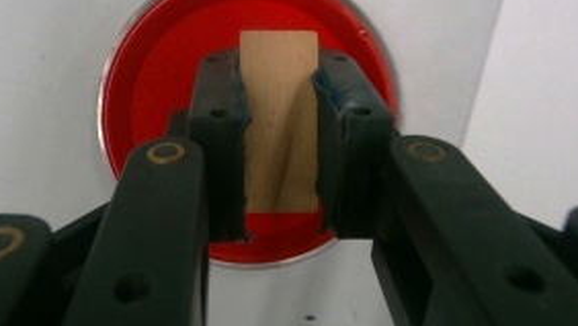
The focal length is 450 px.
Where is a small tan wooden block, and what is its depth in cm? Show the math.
Location: (277, 52)
Endpoints: (278, 31), (278, 212)
Apparent span = 212 − 31 = 181 px
Real span ≈ 4.0 cm
Depth = focal length × real span / apparent span = 450 × 4.0 / 181 = 9.9 cm
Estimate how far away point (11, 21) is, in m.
0.13
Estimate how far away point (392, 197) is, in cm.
7.6
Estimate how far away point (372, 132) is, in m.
0.08
